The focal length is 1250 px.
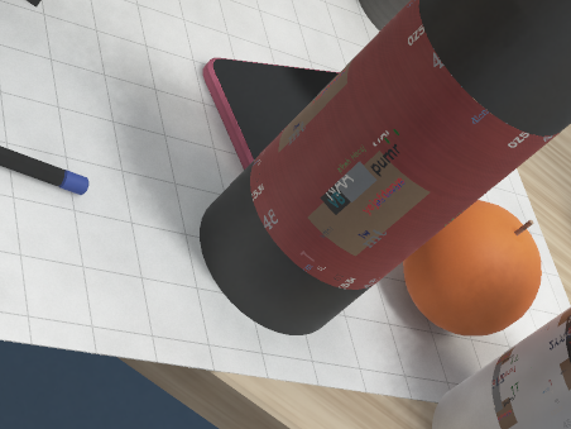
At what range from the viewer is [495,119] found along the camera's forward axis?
0.455 m

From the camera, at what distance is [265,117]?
62.0cm

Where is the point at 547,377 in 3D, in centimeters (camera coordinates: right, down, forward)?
(10.9, 6.8, 52.4)

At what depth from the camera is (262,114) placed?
2.033ft

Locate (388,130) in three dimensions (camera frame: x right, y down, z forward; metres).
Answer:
(0.039, -0.031, 0.472)

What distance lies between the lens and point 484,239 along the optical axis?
583 mm

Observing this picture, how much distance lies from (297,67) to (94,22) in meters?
0.121

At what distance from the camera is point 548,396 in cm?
52.1

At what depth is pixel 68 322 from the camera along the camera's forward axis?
18.84 inches

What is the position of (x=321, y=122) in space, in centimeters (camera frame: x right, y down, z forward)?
(1.4, -3.7, 49.7)

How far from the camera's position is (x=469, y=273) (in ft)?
1.902

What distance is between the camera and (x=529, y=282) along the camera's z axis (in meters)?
0.591

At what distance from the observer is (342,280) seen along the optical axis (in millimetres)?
522
